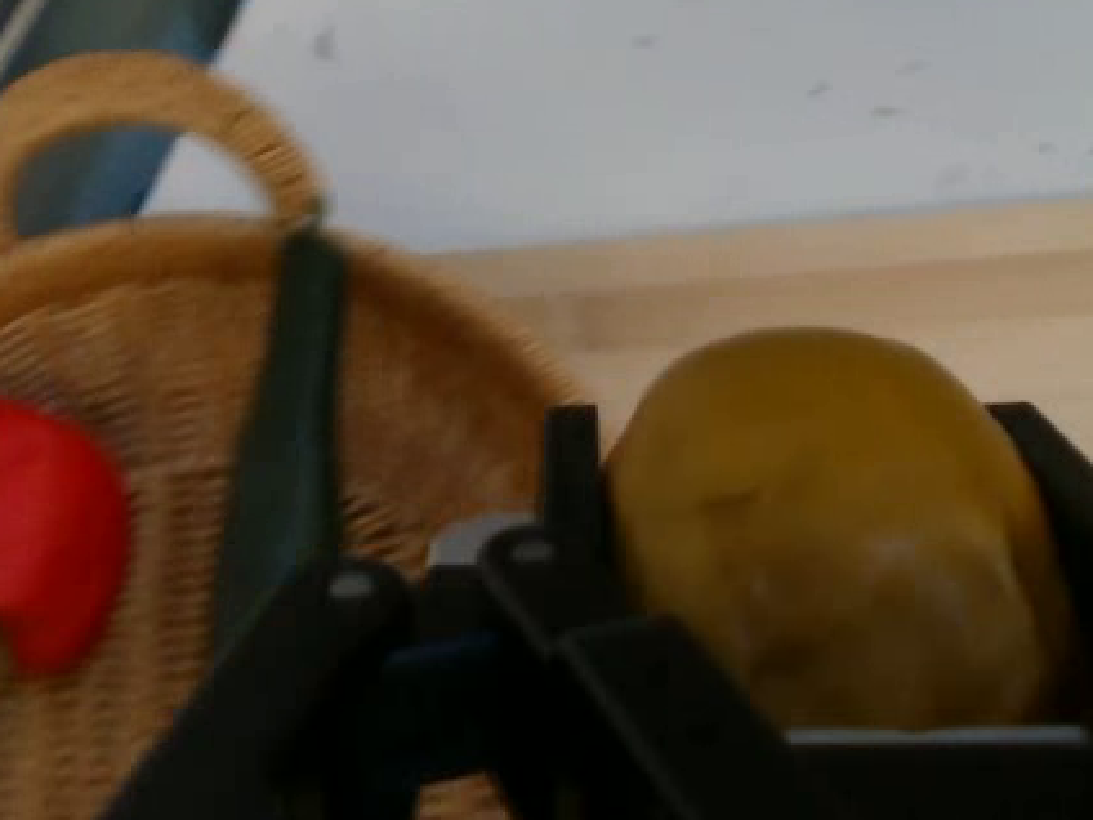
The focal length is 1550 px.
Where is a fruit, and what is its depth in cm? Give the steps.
Location: (839, 527)
Opposite edges: (619, 541), (1044, 518)
Size in pixels = sqrt((1044 - 619)^2 + (541 - 518)^2) = 426 px
Real size: about 4.1 cm
Distance = focal length * real size / size in pixels = 1550 * 4.1 / 426 = 14.9 cm
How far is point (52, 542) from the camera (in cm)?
40.7
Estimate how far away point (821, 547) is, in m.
0.143
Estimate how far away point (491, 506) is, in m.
0.450
